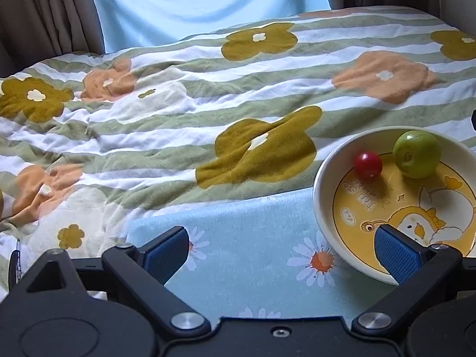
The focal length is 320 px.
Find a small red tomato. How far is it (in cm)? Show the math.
Pixel: (368, 164)
Endpoints: (367, 151), (367, 180)
Size in the image = 180 - 151 = 29 px
Real size ≈ 3.1 cm
Depth = focal length × real size / size in the image = 320 × 3.1 / 29 = 34.2 cm
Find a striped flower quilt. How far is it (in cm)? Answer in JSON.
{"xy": [201, 102], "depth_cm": 86.1}
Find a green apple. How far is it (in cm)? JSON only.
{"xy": [417, 153], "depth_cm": 31.1}
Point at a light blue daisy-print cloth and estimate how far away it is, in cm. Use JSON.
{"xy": [252, 246], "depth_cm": 31.3}
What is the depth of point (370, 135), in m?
0.357
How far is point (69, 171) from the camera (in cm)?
73.6
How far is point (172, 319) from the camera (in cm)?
6.1
